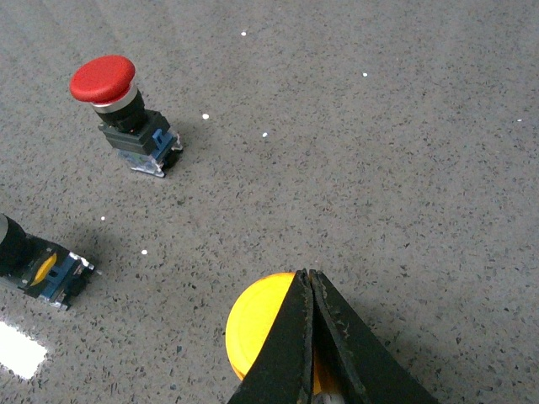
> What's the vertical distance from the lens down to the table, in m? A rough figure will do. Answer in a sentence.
The camera is 0.18 m above the table.
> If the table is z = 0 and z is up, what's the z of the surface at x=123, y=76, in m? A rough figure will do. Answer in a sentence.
The surface at x=123, y=76 is 0.07 m above the table.
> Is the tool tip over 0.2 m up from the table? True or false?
False
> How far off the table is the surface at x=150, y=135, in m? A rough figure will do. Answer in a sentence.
Measured up from the table, the surface at x=150, y=135 is at 0.03 m.
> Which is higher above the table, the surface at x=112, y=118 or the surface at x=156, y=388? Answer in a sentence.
Of the surface at x=112, y=118 and the surface at x=156, y=388, the surface at x=112, y=118 is higher.
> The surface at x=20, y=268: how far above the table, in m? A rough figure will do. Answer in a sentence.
Measured up from the table, the surface at x=20, y=268 is at 0.04 m.
